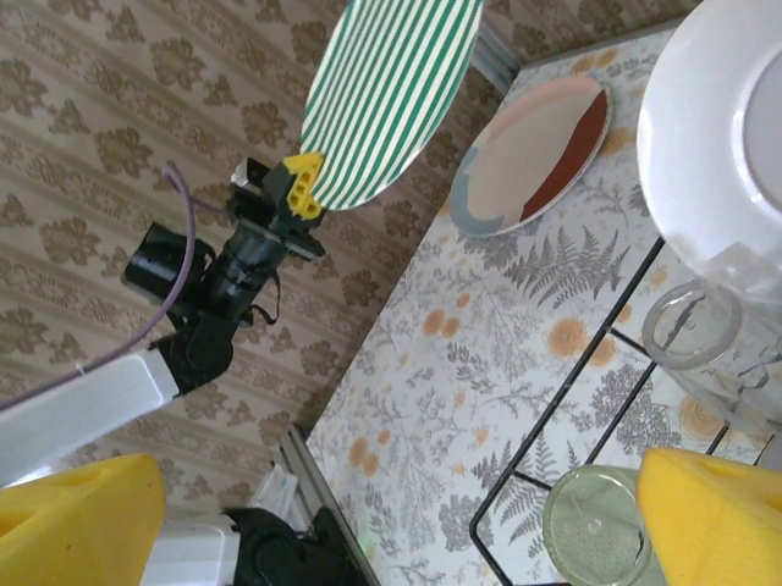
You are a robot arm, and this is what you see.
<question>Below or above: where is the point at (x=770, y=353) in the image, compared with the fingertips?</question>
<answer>above</answer>
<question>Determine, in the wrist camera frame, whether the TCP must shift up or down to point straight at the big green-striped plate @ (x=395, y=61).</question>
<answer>up</answer>
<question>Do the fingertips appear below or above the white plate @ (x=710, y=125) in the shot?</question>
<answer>below</answer>
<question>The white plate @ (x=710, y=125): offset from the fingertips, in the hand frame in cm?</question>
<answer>right: 17.7 cm, up: 4.5 cm, forward: 20.8 cm</answer>
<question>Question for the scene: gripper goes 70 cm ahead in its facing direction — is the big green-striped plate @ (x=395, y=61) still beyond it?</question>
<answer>nope</answer>
